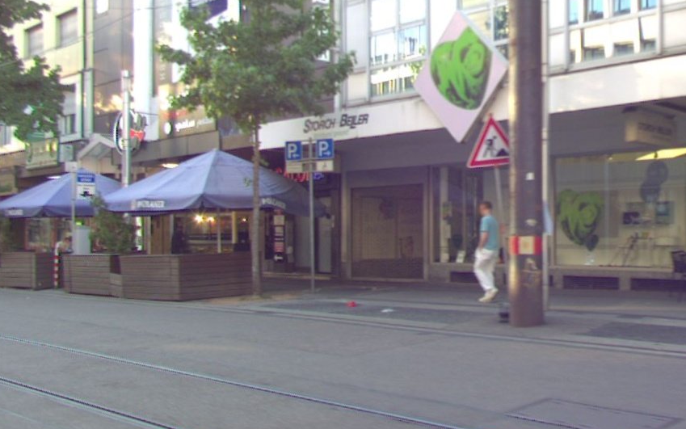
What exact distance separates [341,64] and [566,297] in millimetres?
10113

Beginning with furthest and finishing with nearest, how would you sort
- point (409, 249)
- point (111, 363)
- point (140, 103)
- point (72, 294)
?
point (140, 103)
point (409, 249)
point (72, 294)
point (111, 363)

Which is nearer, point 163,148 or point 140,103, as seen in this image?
point 163,148

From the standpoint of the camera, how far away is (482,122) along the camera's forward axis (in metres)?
14.7

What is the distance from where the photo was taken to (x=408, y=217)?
23639 millimetres

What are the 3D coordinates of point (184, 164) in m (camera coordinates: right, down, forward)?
(-4.40, -1.40, 24.48)

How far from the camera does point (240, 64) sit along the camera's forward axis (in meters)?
17.2

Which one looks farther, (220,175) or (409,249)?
(409,249)

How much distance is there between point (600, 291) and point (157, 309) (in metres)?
8.81

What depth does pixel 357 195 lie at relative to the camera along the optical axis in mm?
22405

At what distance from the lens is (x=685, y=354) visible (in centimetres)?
847

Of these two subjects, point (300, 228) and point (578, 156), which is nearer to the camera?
point (578, 156)

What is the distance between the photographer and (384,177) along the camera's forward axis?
822 inches

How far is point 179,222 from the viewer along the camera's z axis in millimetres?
29326

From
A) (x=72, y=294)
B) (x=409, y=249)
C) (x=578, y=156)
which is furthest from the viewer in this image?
(x=409, y=249)

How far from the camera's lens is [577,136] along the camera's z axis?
1633cm

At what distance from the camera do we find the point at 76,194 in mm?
23615

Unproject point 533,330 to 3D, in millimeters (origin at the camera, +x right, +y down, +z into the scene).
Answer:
(2719, 1614, 11269)

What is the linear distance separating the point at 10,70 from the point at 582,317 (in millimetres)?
22802

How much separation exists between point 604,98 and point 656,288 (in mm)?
4695

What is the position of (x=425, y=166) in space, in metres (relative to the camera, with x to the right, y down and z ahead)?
(2.05, -1.14, 19.76)

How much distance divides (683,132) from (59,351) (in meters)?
11.0

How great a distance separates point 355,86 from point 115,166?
8817 millimetres
